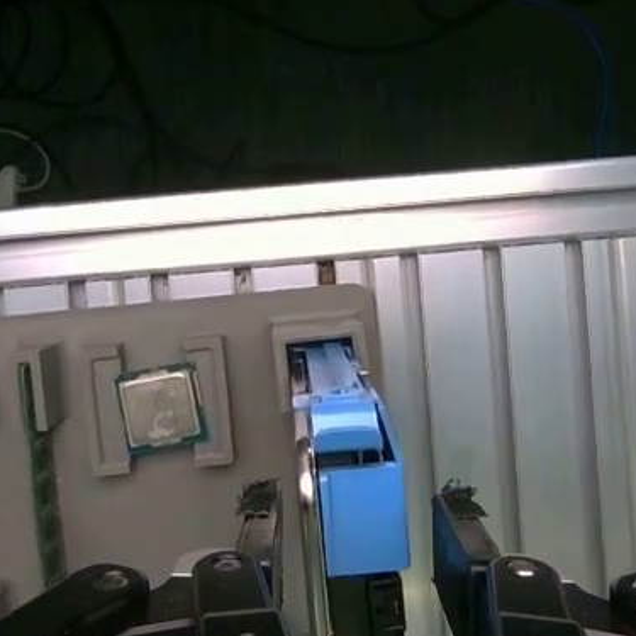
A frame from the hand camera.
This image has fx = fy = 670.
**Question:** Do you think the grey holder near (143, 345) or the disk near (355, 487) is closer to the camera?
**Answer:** The disk.

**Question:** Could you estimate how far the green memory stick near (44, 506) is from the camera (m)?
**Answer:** Approx. 0.297 metres.

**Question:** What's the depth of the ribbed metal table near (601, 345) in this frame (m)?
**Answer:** Approx. 0.321 metres.

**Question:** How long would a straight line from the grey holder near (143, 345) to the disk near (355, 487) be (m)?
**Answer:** Approx. 0.171 metres.

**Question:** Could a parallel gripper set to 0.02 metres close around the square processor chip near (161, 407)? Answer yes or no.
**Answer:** No.

